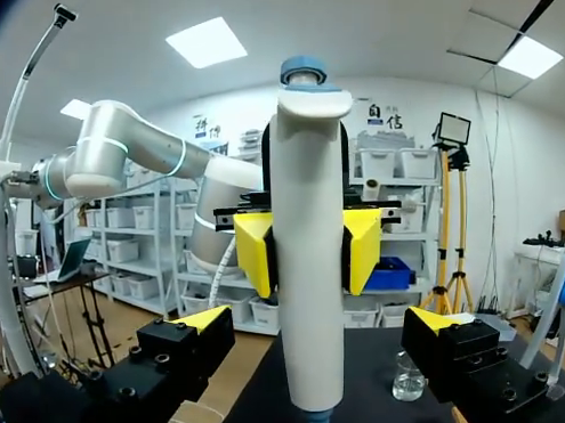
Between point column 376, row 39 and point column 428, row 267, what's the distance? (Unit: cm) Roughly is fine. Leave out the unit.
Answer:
216
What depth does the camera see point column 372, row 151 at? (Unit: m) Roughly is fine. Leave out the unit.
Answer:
1.72
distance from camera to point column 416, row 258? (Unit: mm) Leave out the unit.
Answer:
2054
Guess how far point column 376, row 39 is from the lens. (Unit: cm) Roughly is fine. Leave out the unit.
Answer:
161
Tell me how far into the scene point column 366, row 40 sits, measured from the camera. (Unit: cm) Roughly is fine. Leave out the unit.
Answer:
165
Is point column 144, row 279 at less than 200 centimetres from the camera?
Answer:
Nope.
